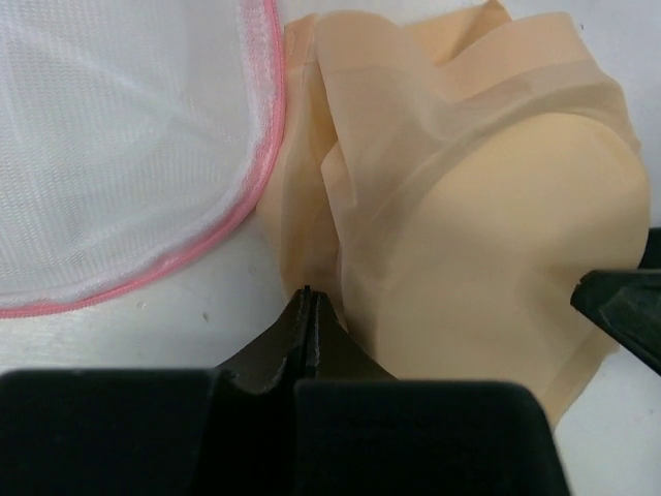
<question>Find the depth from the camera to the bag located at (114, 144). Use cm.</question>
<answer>12.9 centimeters</answer>
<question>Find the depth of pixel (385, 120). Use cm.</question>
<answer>11.1 centimeters</answer>
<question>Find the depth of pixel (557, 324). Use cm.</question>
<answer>15.6 centimeters</answer>
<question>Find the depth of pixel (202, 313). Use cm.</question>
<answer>14.9 centimeters</answer>
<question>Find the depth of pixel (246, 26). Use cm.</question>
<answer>13.5 centimeters</answer>
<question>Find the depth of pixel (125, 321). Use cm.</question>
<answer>14.1 centimeters</answer>
